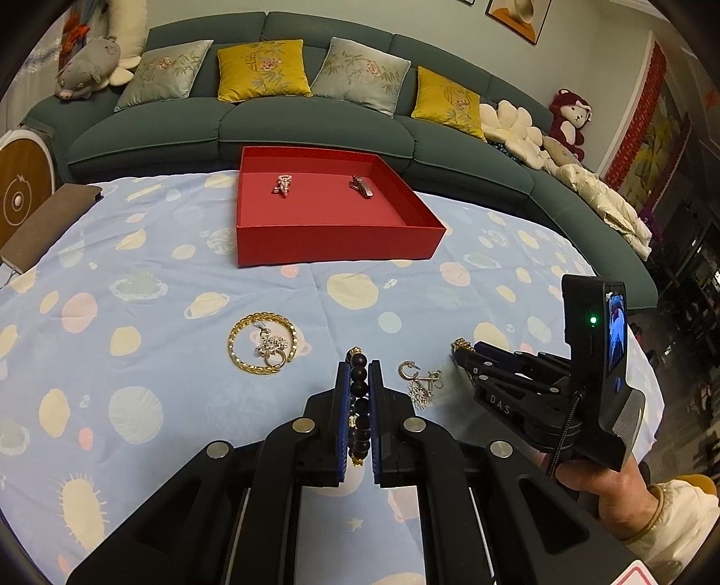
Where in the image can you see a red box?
[333,245]

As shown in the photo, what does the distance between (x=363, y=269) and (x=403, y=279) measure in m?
0.048

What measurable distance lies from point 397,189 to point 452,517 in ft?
1.422

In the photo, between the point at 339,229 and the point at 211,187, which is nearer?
the point at 339,229

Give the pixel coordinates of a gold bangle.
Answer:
(261, 344)

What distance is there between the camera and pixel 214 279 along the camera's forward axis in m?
0.250

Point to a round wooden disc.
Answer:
(23, 185)

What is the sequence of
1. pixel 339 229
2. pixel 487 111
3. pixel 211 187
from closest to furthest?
pixel 339 229, pixel 211 187, pixel 487 111

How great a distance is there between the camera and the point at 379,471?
0.209ft

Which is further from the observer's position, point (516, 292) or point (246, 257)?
point (516, 292)

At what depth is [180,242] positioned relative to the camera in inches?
10.59

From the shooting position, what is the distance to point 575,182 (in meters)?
1.121

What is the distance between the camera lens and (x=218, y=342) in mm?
209

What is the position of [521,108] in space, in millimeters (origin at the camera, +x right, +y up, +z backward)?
(1088, 1324, -1322)

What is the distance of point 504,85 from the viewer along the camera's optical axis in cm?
127.2

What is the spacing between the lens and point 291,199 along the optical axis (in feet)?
1.233

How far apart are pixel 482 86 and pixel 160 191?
185.7cm

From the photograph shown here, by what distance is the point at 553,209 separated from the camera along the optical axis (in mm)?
1019

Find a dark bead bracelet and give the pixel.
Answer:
(360, 405)

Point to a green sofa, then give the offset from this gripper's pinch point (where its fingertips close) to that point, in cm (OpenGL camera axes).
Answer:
(315,122), offset (-15.7, 65.3, -67.4)

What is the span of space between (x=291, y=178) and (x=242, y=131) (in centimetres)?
55.0

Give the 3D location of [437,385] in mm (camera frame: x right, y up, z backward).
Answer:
(67, -74, -235)
